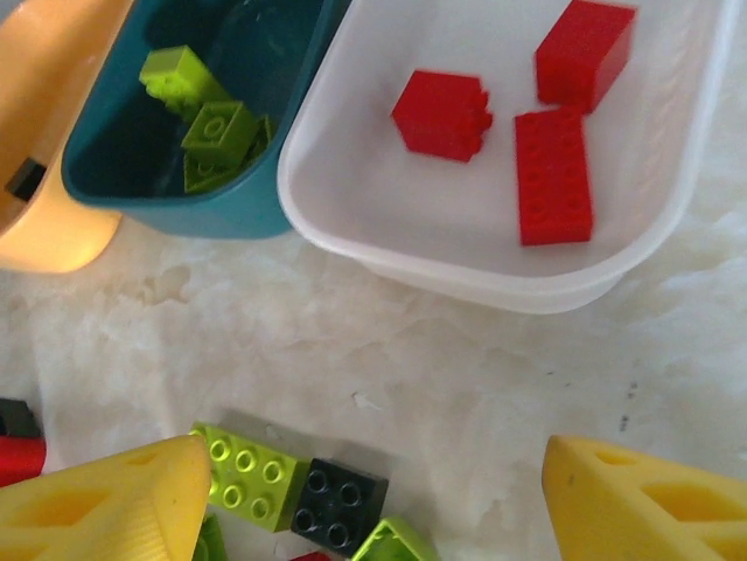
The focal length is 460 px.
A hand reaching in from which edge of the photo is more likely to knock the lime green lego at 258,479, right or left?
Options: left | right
left
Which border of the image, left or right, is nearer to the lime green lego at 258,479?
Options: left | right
left
